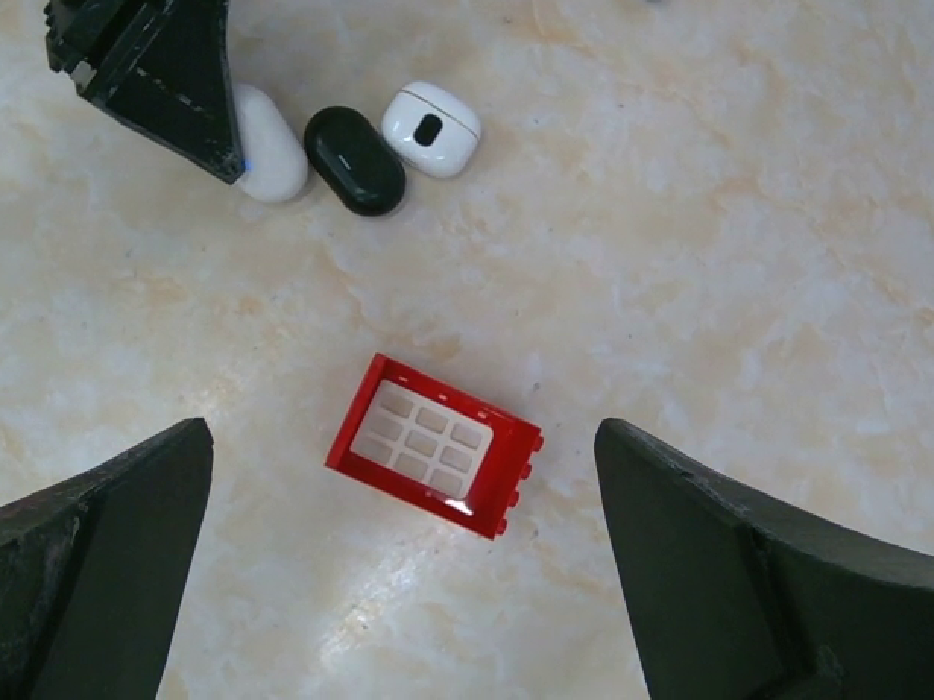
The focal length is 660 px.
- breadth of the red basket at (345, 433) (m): 0.066
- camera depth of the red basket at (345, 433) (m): 0.340
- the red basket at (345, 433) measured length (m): 0.099
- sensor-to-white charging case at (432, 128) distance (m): 0.363
